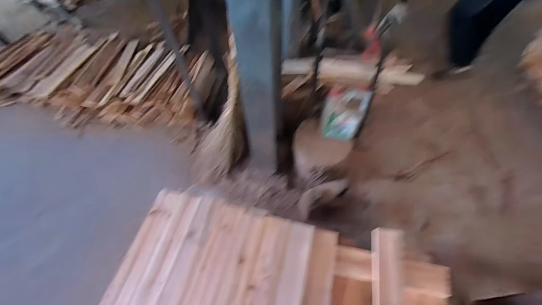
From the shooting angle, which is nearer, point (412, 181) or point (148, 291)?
point (148, 291)

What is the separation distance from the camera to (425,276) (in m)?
0.802

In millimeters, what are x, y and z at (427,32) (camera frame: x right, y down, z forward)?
(1027, -786, 1677)

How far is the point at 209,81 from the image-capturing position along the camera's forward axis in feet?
5.129

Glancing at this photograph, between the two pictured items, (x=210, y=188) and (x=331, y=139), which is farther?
(x=210, y=188)

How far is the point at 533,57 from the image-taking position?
4.650ft

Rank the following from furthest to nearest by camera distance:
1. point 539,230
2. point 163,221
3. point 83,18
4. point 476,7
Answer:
point 83,18 > point 476,7 > point 539,230 > point 163,221

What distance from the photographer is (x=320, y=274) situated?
780 millimetres

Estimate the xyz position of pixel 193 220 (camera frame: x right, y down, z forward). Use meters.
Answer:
(-0.263, 0.231, 0.870)

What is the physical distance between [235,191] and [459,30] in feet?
5.500

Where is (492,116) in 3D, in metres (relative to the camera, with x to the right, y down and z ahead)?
(1.270, -0.206, 1.467)

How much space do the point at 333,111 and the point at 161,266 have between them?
874 mm

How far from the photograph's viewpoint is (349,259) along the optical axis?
881mm

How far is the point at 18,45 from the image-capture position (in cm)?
168.4

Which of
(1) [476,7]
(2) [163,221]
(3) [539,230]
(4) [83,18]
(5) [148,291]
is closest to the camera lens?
(5) [148,291]

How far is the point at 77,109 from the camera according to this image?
1.544m

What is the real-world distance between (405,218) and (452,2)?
1295 millimetres

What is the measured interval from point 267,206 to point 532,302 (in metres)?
1.024

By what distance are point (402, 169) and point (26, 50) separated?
8.290ft

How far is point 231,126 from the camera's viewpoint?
134.0cm

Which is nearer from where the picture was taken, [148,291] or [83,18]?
[148,291]

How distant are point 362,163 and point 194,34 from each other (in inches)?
53.92

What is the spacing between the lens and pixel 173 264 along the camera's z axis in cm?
79.8
